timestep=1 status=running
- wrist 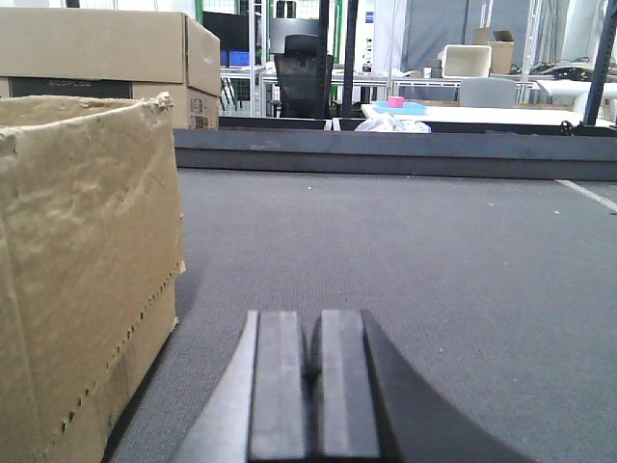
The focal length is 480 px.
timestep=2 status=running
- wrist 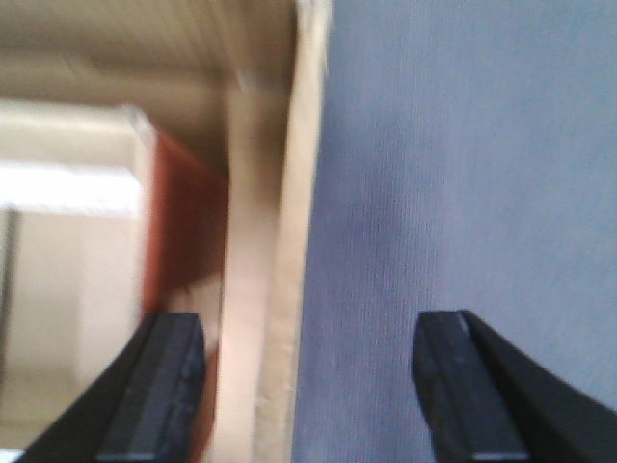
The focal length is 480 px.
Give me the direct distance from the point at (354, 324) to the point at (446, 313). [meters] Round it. 0.20 m.
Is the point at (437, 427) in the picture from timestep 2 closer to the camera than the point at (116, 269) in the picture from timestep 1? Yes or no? Yes.
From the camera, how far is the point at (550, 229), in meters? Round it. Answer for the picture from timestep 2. 0.30 m.
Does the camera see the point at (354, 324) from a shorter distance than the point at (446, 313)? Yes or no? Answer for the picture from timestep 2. No.
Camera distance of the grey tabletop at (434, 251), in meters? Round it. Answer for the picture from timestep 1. 0.60 m.
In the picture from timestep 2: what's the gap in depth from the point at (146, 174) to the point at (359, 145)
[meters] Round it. 0.17 m.
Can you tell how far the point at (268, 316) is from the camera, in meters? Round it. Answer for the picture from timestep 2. 0.11 m.
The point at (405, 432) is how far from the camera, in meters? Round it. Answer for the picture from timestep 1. 0.07 m.
